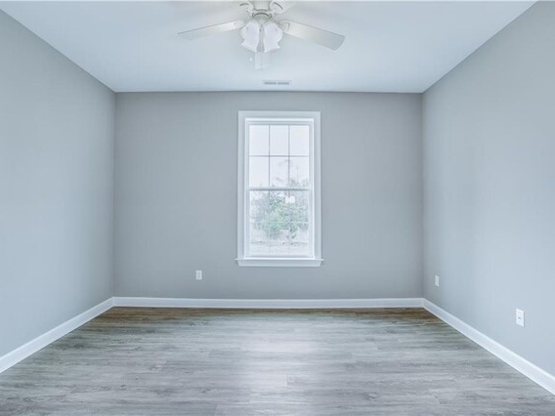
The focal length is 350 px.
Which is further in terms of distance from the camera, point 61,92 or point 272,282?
point 272,282

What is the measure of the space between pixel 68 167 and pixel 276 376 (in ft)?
8.64

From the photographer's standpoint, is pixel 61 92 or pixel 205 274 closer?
pixel 61 92

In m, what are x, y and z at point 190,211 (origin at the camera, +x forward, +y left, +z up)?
(4.20, 1.03, -0.04)

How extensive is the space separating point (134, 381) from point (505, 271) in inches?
112

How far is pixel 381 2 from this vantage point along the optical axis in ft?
7.97

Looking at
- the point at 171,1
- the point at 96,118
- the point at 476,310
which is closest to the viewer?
the point at 171,1

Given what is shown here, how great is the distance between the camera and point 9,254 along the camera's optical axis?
2.59m

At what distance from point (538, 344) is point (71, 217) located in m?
3.95

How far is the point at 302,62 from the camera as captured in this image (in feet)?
11.1

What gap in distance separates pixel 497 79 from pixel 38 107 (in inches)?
147

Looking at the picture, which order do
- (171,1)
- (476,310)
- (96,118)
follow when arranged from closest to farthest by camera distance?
(171,1), (476,310), (96,118)

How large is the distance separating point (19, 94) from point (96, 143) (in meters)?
1.14

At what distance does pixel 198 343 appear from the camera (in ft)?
10.1

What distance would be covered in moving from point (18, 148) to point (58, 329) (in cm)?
161

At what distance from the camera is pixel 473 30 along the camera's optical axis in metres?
2.80

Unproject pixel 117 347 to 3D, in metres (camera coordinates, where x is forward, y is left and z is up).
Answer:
(2.99, 1.35, -1.18)

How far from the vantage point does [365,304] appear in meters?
4.18

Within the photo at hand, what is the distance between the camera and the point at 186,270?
165 inches

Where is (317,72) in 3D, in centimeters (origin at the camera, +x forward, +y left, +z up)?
(363, -41, 138)

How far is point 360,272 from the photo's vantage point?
4.21 metres

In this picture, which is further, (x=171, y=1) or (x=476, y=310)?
(x=476, y=310)

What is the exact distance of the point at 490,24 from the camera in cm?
271
